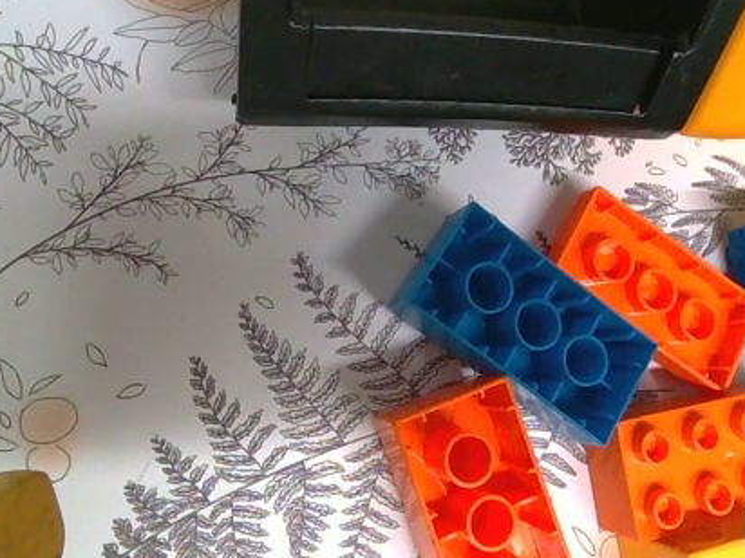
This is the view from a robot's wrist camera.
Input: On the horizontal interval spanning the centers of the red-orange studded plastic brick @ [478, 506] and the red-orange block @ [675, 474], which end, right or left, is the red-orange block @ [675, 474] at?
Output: right
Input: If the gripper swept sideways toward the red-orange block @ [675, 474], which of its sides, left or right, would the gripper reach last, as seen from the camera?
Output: right
